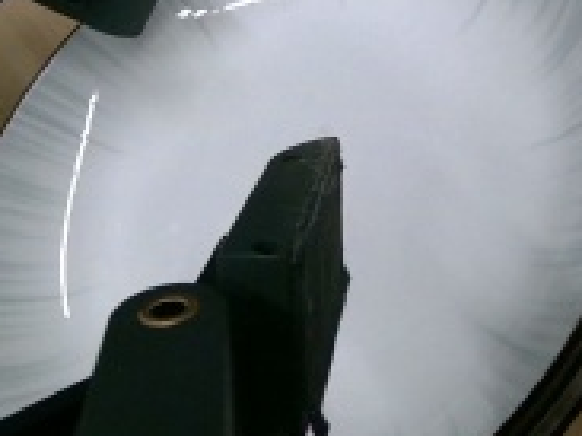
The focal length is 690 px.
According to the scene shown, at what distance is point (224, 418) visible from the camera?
0.058 meters

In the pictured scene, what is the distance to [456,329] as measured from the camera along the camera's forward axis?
0.158 meters

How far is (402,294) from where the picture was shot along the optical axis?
6.73 inches

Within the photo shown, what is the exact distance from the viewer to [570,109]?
0.156 meters

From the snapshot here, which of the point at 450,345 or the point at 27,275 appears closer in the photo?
the point at 450,345

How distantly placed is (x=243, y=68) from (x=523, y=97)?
93 millimetres

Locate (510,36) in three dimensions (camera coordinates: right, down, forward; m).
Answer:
(0.057, -0.047, 0.171)

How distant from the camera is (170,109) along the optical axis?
22.5 cm

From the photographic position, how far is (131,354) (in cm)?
6.7

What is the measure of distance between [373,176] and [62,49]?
10.4 centimetres

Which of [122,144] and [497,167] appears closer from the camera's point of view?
[497,167]

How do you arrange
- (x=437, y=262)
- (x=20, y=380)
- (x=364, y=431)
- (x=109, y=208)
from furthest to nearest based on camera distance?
(x=109, y=208), (x=20, y=380), (x=437, y=262), (x=364, y=431)

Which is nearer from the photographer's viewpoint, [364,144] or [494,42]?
[494,42]

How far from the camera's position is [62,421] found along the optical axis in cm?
7.1

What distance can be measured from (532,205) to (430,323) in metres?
0.037

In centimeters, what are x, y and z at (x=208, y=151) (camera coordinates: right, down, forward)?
(-2.4, -2.1, 22.0)

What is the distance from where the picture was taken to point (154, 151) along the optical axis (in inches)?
8.80

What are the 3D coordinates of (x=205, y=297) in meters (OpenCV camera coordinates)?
(-0.008, 0.008, 0.074)

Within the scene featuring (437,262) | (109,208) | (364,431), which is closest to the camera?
(364,431)

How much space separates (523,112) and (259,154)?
0.266 feet

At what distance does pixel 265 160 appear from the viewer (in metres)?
0.211

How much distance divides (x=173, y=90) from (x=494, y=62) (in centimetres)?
10.3
